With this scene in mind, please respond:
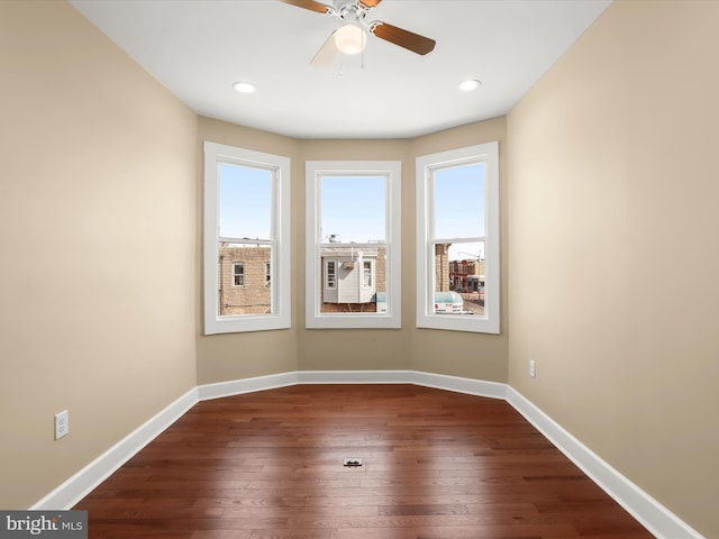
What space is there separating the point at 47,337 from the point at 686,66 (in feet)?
10.4

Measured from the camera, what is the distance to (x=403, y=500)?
6.81ft

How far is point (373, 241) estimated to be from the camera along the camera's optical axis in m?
4.31

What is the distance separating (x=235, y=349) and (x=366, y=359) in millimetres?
1361

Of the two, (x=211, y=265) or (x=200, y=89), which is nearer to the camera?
(x=200, y=89)

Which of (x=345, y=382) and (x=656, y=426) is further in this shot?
(x=345, y=382)

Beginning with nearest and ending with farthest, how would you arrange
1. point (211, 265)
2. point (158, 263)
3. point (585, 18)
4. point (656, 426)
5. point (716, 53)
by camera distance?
point (716, 53) → point (656, 426) → point (585, 18) → point (158, 263) → point (211, 265)

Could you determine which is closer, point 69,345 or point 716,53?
point 716,53

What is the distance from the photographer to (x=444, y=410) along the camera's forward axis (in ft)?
11.2

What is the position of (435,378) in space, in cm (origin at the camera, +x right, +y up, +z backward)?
(78, -113, -409)

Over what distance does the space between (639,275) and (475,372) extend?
2.14 meters

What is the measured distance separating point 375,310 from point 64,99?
10.3 feet

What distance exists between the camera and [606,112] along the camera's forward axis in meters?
2.22

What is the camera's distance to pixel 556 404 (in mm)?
2797

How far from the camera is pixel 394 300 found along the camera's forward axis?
4.25 meters

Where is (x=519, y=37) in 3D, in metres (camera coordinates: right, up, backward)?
(1.00, 1.44, -2.47)

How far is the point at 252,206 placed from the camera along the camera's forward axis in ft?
13.4

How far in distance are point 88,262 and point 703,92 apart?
121 inches

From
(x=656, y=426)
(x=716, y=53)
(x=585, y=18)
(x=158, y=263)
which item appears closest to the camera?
(x=716, y=53)

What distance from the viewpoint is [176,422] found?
319cm

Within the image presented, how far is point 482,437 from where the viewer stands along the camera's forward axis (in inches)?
112

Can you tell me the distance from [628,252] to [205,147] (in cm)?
343

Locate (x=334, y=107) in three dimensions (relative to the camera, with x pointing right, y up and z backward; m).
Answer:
(-0.22, 1.41, -3.45)
